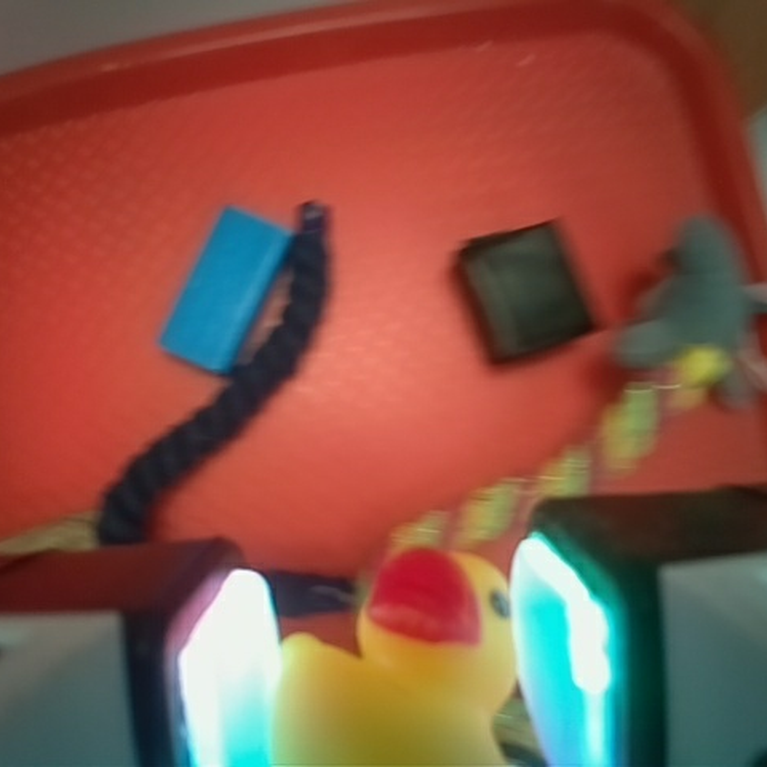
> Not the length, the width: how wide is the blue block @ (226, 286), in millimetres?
33 mm
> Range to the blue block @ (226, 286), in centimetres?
21.6 cm
